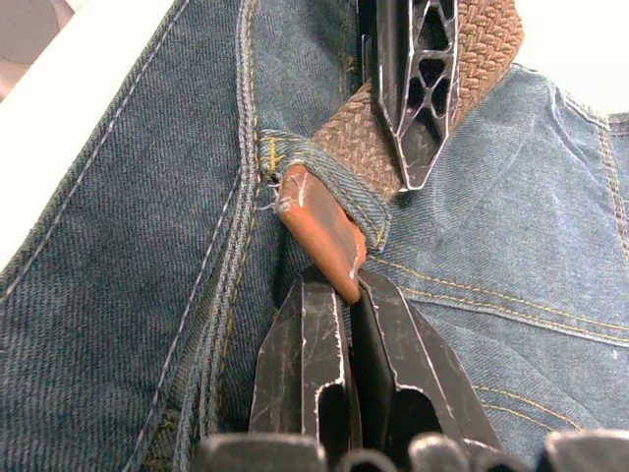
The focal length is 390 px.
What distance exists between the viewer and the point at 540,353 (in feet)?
0.477

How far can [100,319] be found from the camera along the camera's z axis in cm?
8.8

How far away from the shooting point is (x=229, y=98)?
0.119 metres

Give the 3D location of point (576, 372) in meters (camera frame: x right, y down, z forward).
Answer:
(0.106, 0.056, 0.152)

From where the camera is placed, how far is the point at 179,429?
0.276 ft

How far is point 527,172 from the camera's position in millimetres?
183

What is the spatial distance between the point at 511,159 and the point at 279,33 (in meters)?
0.119

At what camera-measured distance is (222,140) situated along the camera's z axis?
11.4cm

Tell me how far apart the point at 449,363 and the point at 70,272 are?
0.084 metres

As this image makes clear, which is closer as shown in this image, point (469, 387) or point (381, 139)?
point (469, 387)

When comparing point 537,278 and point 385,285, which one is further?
point 537,278

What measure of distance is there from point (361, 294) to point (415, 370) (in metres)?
0.022

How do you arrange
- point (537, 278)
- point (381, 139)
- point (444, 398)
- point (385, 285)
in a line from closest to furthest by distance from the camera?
1. point (444, 398)
2. point (385, 285)
3. point (381, 139)
4. point (537, 278)

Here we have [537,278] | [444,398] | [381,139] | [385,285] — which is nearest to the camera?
[444,398]

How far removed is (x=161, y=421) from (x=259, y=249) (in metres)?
0.045

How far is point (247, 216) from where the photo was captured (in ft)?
0.327

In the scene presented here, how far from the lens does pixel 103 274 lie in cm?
9.2

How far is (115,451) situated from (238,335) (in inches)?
1.36

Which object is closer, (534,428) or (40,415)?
(40,415)

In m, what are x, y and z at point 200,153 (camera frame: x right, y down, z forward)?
(-0.033, -0.023, 0.111)

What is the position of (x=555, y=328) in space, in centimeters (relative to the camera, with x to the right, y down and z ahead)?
(9.8, 3.9, 15.3)

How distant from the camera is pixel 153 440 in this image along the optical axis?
3.30 inches

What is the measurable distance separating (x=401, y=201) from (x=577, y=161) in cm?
14.1
